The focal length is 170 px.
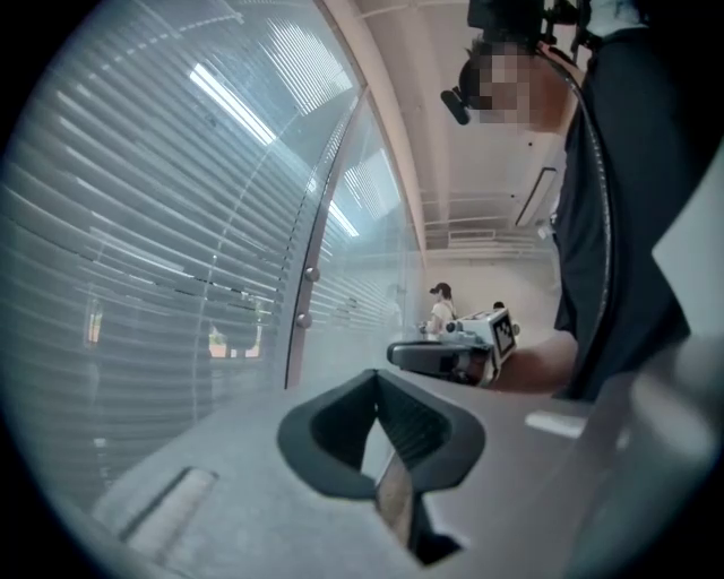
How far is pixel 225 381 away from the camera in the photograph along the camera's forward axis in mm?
205

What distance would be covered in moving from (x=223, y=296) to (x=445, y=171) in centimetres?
313.8

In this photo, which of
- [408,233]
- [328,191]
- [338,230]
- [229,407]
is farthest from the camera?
[408,233]

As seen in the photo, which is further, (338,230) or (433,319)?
(433,319)

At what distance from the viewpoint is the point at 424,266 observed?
3.28 metres

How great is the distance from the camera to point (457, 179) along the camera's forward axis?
2384mm

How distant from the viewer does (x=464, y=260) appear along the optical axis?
138.38 inches

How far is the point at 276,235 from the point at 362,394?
0.33 meters

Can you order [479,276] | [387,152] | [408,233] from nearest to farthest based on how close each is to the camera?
1. [387,152]
2. [408,233]
3. [479,276]

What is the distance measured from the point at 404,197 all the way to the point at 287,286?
1.65m

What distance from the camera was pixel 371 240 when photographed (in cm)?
77.3

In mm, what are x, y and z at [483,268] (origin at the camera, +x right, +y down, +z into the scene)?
(2560, -402, 3303)

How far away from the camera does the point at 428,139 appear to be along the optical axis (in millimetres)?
1909

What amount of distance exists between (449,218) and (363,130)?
10.637ft

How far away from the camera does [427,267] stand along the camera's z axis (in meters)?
3.78

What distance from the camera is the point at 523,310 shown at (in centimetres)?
273.0

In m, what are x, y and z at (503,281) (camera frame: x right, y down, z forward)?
(2.919, -0.126, 3.057)

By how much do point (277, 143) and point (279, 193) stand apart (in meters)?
0.12

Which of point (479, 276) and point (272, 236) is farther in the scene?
point (479, 276)

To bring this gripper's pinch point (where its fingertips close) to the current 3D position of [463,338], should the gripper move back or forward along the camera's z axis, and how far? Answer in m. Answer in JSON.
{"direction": "forward", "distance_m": 0.111}

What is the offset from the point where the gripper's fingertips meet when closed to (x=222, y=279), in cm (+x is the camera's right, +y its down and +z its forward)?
(-23.0, -6.4, 10.7)

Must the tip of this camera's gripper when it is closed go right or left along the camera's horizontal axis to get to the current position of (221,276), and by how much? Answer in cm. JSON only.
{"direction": "left", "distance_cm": 23.1}

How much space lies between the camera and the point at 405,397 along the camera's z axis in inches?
3.02

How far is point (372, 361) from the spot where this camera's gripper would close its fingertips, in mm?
716

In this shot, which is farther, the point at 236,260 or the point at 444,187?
the point at 444,187

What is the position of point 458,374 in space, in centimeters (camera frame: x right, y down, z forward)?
(11.8, 11.3, 19.0)

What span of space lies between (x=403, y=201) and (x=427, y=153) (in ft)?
4.73
